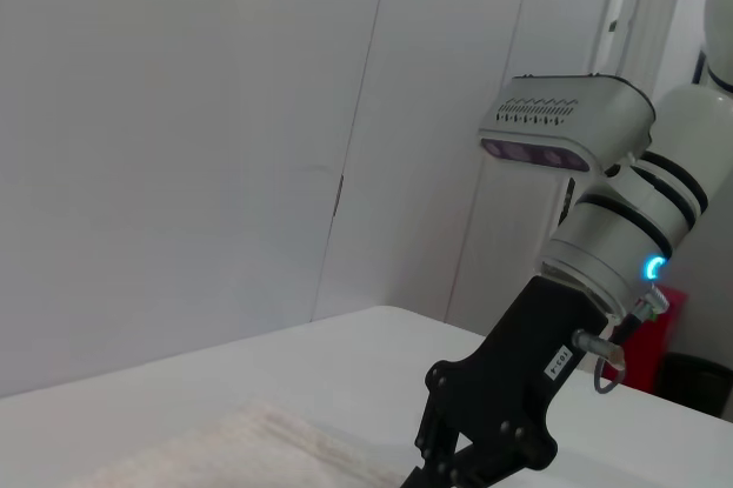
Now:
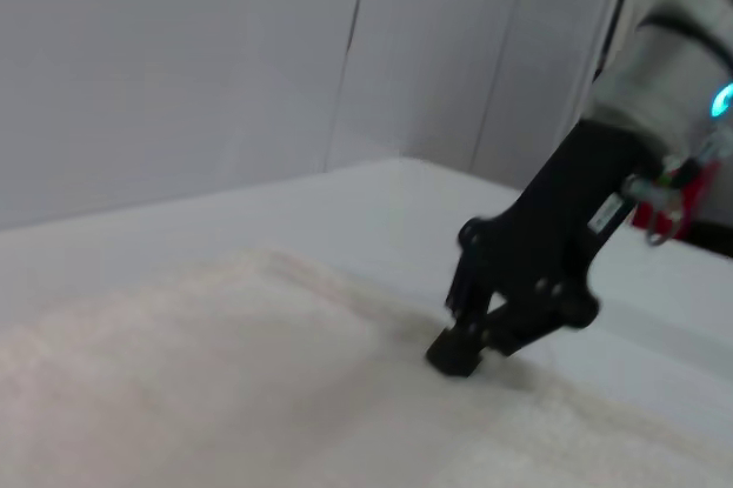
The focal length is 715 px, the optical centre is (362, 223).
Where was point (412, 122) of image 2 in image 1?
[390, 274]
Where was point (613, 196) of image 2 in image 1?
[565, 347]
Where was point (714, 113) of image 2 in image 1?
[646, 279]
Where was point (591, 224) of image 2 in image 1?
[546, 371]
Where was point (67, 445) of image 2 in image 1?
out of view
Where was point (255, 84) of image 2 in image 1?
[248, 244]
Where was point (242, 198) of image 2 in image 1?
[233, 348]
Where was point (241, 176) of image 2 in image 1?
[232, 328]
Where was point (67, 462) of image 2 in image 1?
out of view
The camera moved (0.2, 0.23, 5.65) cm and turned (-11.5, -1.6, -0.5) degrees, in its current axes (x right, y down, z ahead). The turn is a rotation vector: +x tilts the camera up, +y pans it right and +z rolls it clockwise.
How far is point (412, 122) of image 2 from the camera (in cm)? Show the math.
In image 1: (390, 274)
Lens distortion: small
With the camera's turn undone = (390, 274) rotated by (11.5, 1.6, 0.5) degrees = (410, 130)
Disparity in y = 130 - 122 = 8 px, too small to triangulate
Depth by eye ~ 84.0 cm
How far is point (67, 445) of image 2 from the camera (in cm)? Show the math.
In image 1: out of view, so can't triangulate
Depth by eye ~ 28.3 cm
